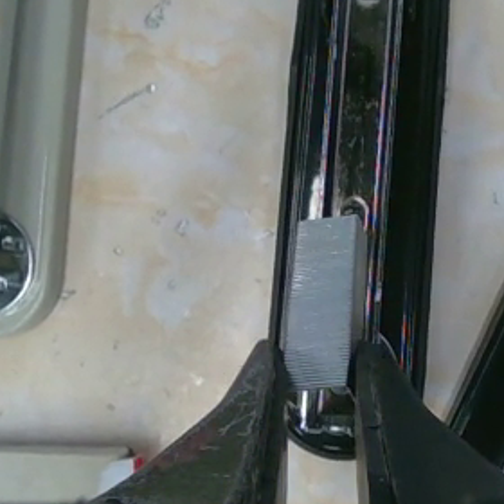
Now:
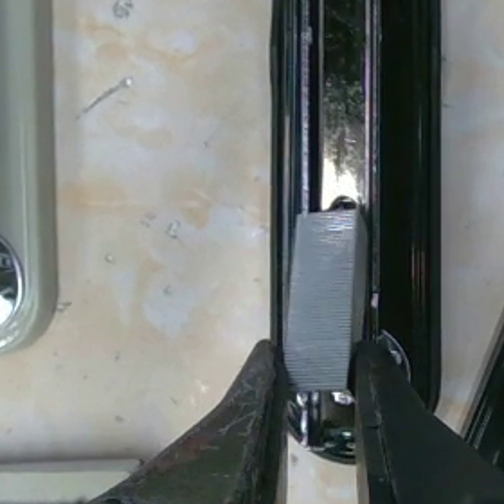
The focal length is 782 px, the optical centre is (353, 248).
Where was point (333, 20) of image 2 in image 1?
[357, 42]
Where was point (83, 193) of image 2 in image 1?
[98, 187]
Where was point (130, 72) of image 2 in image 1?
[155, 79]
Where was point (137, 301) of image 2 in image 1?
[140, 293]
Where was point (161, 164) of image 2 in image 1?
[176, 166]
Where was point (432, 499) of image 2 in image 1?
on the gripper
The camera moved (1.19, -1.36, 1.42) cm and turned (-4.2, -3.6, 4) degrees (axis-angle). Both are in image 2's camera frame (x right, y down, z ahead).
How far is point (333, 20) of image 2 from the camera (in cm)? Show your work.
Same point in image 1: (357, 42)
Lens distortion: small
With the camera's turn undone = (357, 42) rotated by (4.2, 3.6, -4) degrees = (390, -23)
Shift in x = 390 − 333 = 57 px
Pixels from centre = 390 − 353 = 37 px
Depth = (focal length × move right − pixels from centre × move ahead) / shift = (782 × 1.19 − 37 × 1.42) / 57 = (930.58 − 52.54) / 57 = 878.04 / 57 = 15.4 cm
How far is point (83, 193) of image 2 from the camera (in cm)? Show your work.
Same point in image 1: (98, 187)
Lens distortion: small
With the camera's turn undone = (98, 187) rotated by (4.2, 3.6, -4) degrees = (144, 147)
Shift in x = 144 − 83 = 61 px
Pixels from centre = 144 − 353 = -209 px
Depth = (focal length × move right − pixels from centre × move ahead) / shift = (782 × 1.19 − (-209) × 1.42) / 61 = (930.58 − (-296.78)) / 61 = 1227.36 / 61 = 20.1 cm
